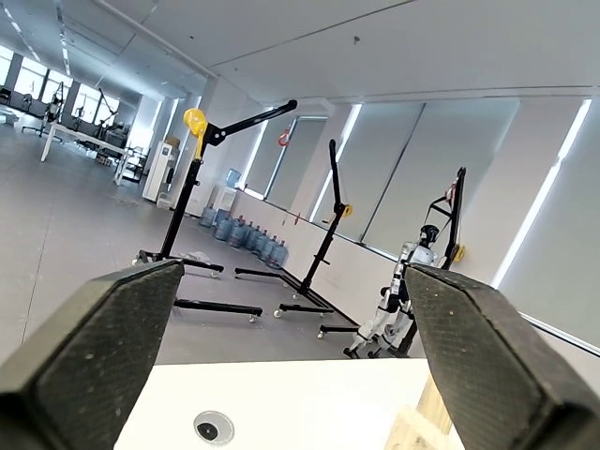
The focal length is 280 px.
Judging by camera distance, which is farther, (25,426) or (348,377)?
(348,377)

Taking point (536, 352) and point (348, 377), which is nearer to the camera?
point (536, 352)

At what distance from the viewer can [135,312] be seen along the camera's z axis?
0.071 meters

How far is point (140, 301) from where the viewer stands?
0.073m

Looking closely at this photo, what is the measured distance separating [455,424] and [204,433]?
413mm

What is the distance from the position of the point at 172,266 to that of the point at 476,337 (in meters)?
0.085

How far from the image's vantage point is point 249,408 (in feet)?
1.516

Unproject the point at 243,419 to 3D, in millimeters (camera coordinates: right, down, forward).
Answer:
(-86, 265, 435)

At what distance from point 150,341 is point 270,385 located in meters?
0.515

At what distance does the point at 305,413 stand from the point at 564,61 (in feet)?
9.729

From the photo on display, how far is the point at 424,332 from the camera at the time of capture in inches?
3.37

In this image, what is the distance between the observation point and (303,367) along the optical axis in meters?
0.643

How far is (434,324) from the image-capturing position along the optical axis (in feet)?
0.261

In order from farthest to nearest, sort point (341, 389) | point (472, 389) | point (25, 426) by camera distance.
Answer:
1. point (341, 389)
2. point (472, 389)
3. point (25, 426)

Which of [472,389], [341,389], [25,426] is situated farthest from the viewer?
[341,389]

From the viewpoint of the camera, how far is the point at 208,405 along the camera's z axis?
1.422ft

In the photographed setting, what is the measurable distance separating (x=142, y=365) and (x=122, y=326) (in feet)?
0.049

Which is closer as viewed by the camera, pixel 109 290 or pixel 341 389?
pixel 109 290

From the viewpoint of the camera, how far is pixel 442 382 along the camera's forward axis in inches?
2.96

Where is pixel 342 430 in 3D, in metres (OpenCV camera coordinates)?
(0.075, 0.324, 0.501)

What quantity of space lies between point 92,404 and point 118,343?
0.013 meters

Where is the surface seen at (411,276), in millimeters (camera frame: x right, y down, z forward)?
(37, 10, 94)

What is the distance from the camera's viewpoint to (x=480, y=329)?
62 millimetres
